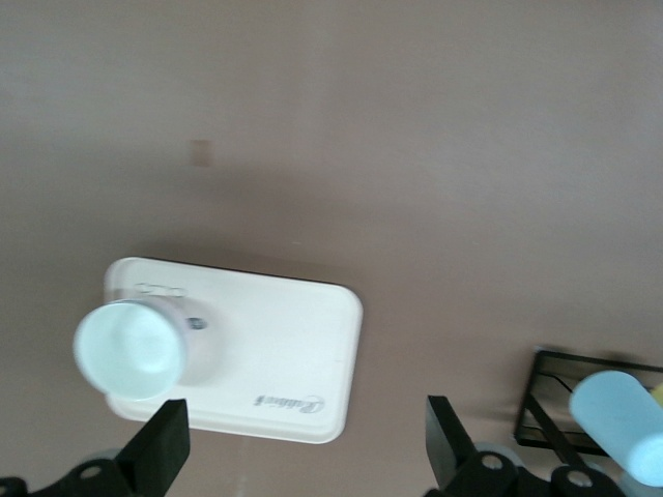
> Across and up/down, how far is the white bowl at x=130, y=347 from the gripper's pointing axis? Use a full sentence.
In the tool frame, pointing the fingers straight at the white bowl at x=130, y=347 calls for a shift of 24.2 cm to the left and 8.2 cm down.
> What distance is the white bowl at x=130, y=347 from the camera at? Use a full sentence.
In camera coordinates, the white bowl has a depth of 49.1 cm.
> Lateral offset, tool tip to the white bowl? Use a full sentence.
Measured sideways from the fingers, the position of the white bowl is 24.2 cm to the left.
